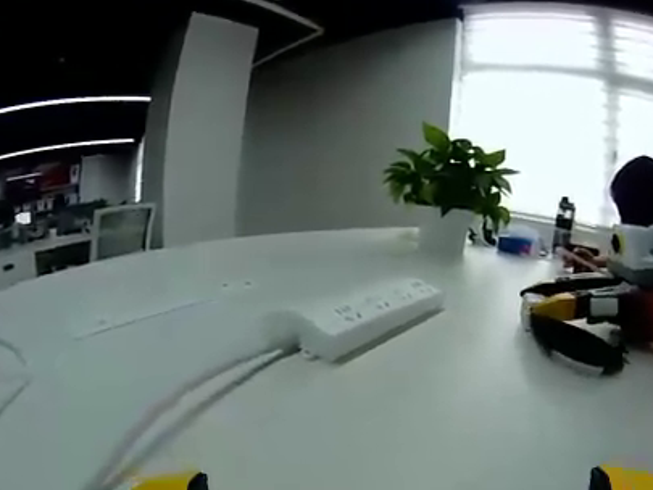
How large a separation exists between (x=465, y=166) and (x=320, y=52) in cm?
300.8

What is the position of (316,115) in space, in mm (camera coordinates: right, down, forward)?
(-137, -1285, 3210)

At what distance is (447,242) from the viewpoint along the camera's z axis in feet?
2.93

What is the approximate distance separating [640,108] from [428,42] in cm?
171.5

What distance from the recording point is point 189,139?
2.95 metres

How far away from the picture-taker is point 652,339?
254 mm

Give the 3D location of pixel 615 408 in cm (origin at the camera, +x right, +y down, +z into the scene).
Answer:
(22.2, 11.8, 17.0)

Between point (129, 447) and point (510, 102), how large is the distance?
8.709 ft

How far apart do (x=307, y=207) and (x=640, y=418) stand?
3.24m

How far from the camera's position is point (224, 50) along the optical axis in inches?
118.68

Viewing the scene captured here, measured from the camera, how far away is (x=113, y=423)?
169mm

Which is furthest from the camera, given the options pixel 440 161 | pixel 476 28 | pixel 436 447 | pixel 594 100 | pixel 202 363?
pixel 476 28

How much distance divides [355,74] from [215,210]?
1.82 m

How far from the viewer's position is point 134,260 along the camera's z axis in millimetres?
728

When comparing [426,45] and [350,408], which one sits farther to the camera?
[426,45]

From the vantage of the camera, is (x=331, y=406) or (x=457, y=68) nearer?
(x=331, y=406)

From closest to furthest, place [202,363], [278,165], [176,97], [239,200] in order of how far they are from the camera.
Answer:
[202,363] < [176,97] < [278,165] < [239,200]

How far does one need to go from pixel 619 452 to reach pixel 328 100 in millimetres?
3371

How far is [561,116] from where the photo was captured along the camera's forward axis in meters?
1.81

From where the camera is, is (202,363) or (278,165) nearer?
(202,363)

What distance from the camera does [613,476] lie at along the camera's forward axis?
57 millimetres

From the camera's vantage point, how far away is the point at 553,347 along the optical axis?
0.27 meters

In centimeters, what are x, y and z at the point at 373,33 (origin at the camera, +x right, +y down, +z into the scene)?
(31.9, -203.3, 276.5)
